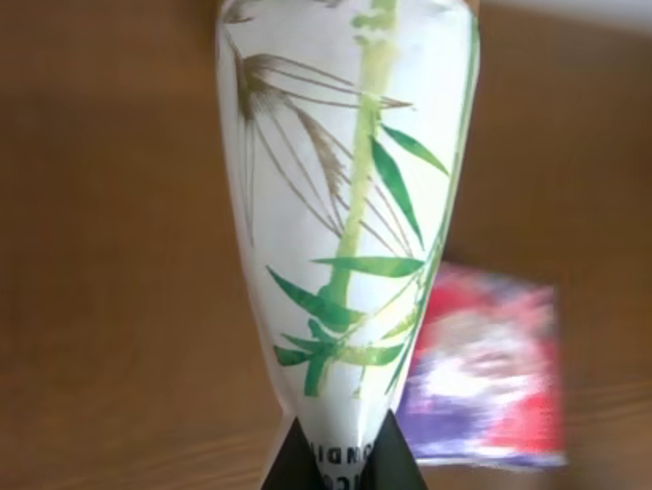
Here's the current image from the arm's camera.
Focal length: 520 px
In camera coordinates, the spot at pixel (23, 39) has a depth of 354 mm.
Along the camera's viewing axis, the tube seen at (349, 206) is 81 mm out.
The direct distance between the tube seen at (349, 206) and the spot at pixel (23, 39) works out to 365 mm.
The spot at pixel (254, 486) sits 327 mm from the camera.
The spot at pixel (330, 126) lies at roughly 83 mm from the camera.
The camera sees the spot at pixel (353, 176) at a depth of 82 mm.
